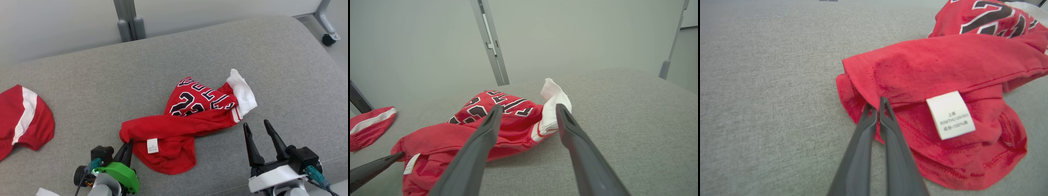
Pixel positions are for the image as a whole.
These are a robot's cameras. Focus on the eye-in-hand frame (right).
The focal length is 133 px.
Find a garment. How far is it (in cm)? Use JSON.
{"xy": [945, 70], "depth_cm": 10.4}
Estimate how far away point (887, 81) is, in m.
0.104
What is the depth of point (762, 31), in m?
0.169
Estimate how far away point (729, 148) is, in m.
0.089
